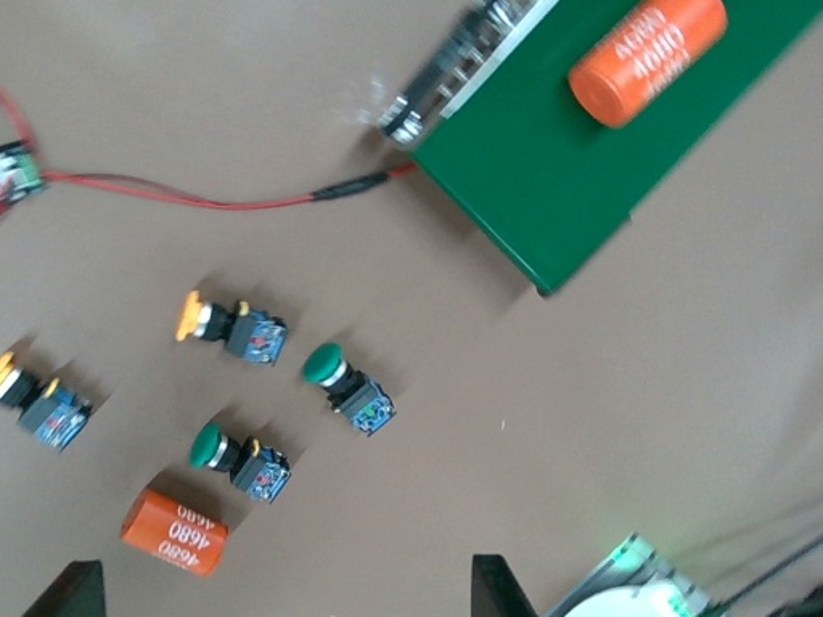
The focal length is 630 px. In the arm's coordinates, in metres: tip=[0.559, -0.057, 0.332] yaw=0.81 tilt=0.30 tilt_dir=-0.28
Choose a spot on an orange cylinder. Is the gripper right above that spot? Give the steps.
Orange cylinder: at (176, 532)
Going straight down, the gripper lands at: (252, 267)
Offset right in the picture ≈ -0.076 m
Offset up in the picture ≈ -0.205 m
Picture right, in the arm's axes = (cos(yaw), sin(yaw)) = (cos(0.81), sin(0.81)) = (0.689, 0.724)
Picture up, in the arm's axes = (-sin(yaw), cos(yaw)) = (-0.724, 0.689)
Move = offset right × picture right + offset up × picture up = -0.076 × (0.689, 0.724) + (-0.205) × (-0.724, 0.689) = (0.096, -0.196) m
Target = tip + move = (0.559, -0.057) + (0.096, -0.196) = (0.655, -0.253) m
Length of the move = √(0.096² + (-0.196)²) = 0.218 m
Lined up (within 0.02 m)? 0.218 ≥ 0.02, so no
